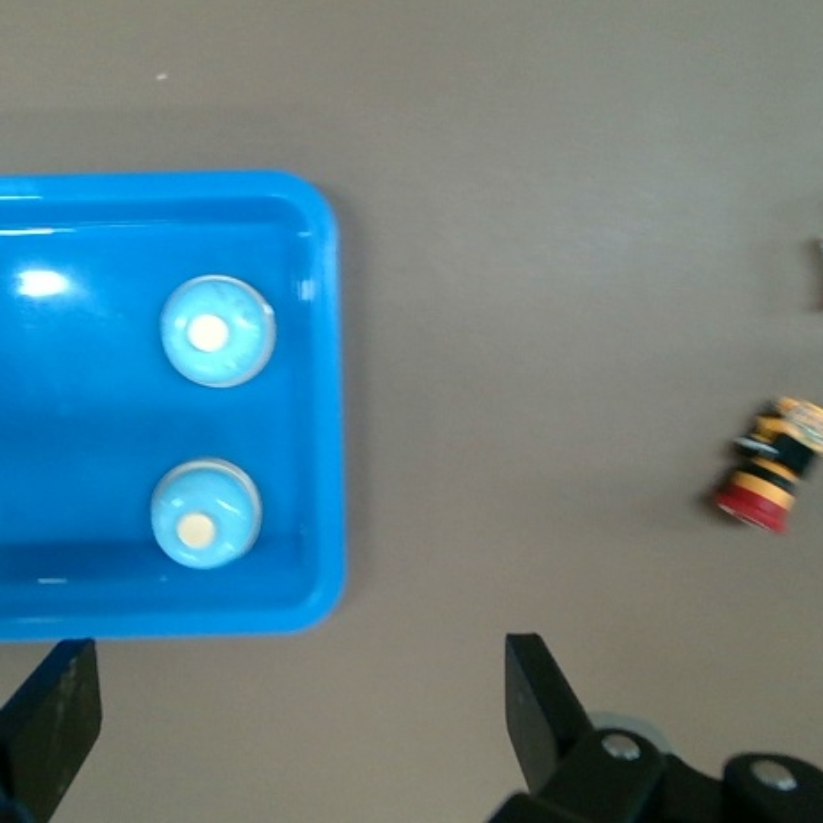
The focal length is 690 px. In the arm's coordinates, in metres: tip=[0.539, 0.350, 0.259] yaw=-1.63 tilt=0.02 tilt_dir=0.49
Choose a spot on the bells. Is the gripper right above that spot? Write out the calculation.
Bells: pixel (220, 331)
Where the gripper would land: (328, 462)
Error right in the image ≈ -0.057 m
Error up in the image ≈ 0.075 m
Image right, in the arm's axes = (cos(yaw), sin(yaw)) = (cos(-1.63), sin(-1.63)) = (-0.059, -0.998)
Image up, in the arm's axes = (-sin(yaw), cos(yaw)) = (0.998, -0.059)
Move = error right * image right + error up * image up = -0.057 * (-0.059, -0.998) + 0.075 * (0.998, -0.059) = (0.078, 0.052) m
Goal = tip + move = (0.539, 0.350) + (0.078, 0.052) = (0.617, 0.402) m
Distance to move = sqrt(0.078^2 + 0.052^2) = 0.094 m
Lined up (within 0.02 m)? 0.094 >= 0.02, so no
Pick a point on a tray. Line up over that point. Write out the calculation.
Tray: pixel (329, 415)
Where the gripper would land: (328, 462)
Error right in the image ≈ 0.000 m
Error up in the image ≈ 0.027 m
Image right, in the arm's axes = (cos(yaw), sin(yaw)) = (cos(-1.63), sin(-1.63)) = (-0.059, -0.998)
Image up, in the arm's axes = (-sin(yaw), cos(yaw)) = (0.998, -0.059)
Move = error right * image right + error up * image up = 0.000 * (-0.059, -0.998) + 0.027 * (0.998, -0.059) = (0.027, -0.002) m
Goal = tip + move = (0.539, 0.350) + (0.027, -0.002) = (0.566, 0.348) m
Distance to move = sqrt(0.027^2 + (-0.002)^2) = 0.027 m
Lined up before the move (within 0.02 m)? 0.027 >= 0.02, so no
